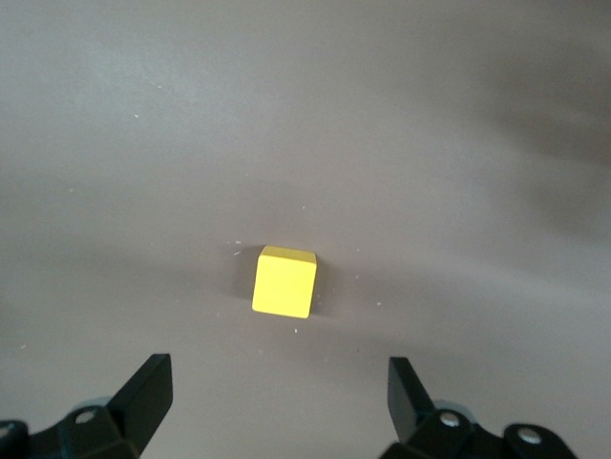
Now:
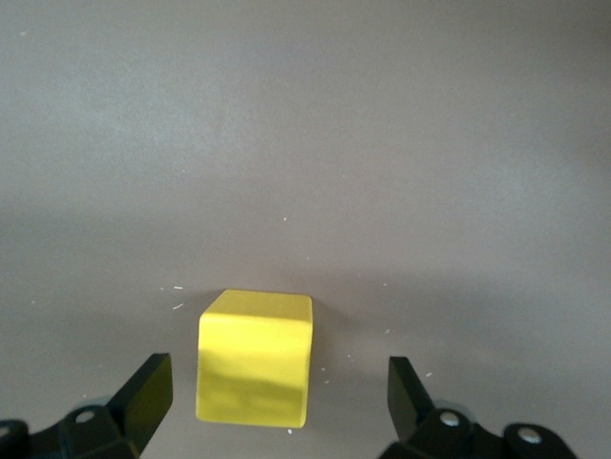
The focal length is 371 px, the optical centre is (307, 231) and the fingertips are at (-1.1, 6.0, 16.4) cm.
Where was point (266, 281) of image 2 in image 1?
[290, 242]
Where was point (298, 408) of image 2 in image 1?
[305, 308]
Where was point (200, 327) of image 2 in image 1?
[259, 262]
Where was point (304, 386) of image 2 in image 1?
[309, 298]
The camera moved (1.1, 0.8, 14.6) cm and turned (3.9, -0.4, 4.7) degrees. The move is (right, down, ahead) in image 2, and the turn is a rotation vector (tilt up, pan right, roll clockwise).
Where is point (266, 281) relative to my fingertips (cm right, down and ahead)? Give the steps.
In image 1: (290, 242)
Lens distortion: small
With the camera's turn undone = (290, 242) rotated by (-3.9, 0.4, -4.7) degrees = (295, 269)
Disparity in x = 295 - 266 = 29 px
Pixels from centre = 295 - 307 = -12 px
Depth = (focal length * move right - pixels from centre * move ahead) / disparity = (371 * 1.1 - (-12) * 14.6) / 29 = (408.1 - (-175.2)) / 29 = 583.3 / 29 = 20.1 cm
Right of the camera = (x - centre x) * depth / focal length = (266 - 307) * 20.1 / 371 = -2.2 cm
Down from the camera = (y - centre y) * depth / focal length = (281 - 231) * 20.1 / 371 = 2.7 cm
From the fingertips = (right, down, depth) - fingertips = (-2.2, 2.7, 20.1) - (-1.1, 6.0, 16.4) = (-1.1, -3.3, 3.7) cm
Would the fingertips close on that exact spot? no
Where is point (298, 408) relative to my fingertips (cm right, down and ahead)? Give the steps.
In image 1: (305, 308)
Lens distortion: small
With the camera's turn undone = (305, 308) rotated by (-3.9, 0.4, -4.7) degrees = (315, 335)
Disparity in y = 335 - 408 = -73 px
Pixels from centre = 335 - 231 = 104 px
Depth = (focal length * move down - pixels from centre * move ahead) / disparity = (371 * 0.8 - 104 * 14.6) / (-73) = (296.8 - 1518.4) / (-73) = -1221.6 / (-73) = 16.7 cm
Right of the camera = (x - centre x) * depth / focal length = (298 - 307) * 16.7 / 371 = -0.4 cm
Down from the camera = (y - centre y) * depth / focal length = (408 - 231) * 16.7 / 371 = 8.0 cm
From the fingertips = (right, down, depth) - fingertips = (-0.4, 8.0, 16.7) - (-1.1, 6.0, 16.4) = (0.7, 2.0, 0.3) cm
Would the fingertips close on that exact spot? no
